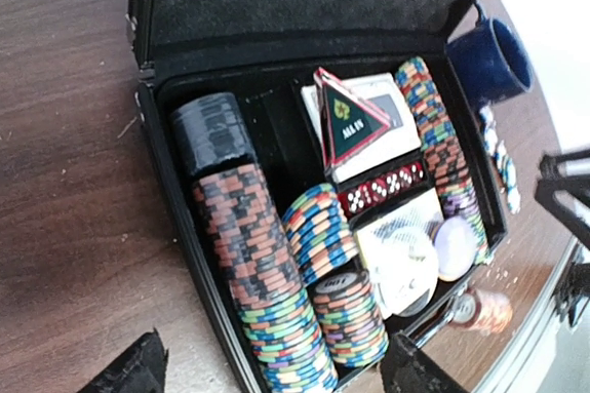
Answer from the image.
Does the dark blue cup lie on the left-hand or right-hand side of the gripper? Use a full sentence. Horizontally, the dark blue cup is offset from the gripper to the right.
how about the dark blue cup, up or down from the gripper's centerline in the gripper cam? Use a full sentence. To be aimed dead at the dark blue cup, I should move in my camera view up.
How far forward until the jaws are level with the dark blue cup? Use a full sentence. In the gripper's forward direction, the gap from the tips to the dark blue cup measures 0.236 m.
